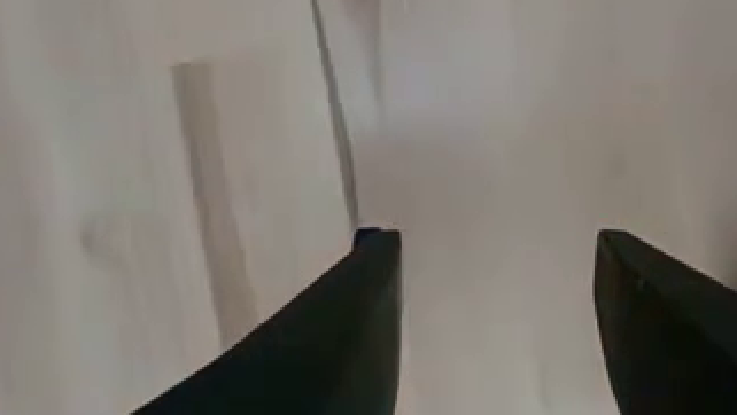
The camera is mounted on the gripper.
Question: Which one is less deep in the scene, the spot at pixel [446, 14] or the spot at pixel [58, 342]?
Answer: the spot at pixel [446, 14]

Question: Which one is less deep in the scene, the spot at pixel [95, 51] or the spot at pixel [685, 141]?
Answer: the spot at pixel [685, 141]

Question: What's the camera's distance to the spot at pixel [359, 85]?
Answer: around 8.1 inches

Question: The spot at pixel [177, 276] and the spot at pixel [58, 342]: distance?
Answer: around 1.7 inches

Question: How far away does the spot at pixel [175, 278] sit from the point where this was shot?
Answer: around 8.9 inches

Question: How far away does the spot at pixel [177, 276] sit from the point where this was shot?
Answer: around 8.9 inches

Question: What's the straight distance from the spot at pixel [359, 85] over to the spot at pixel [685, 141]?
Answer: around 3.5 inches

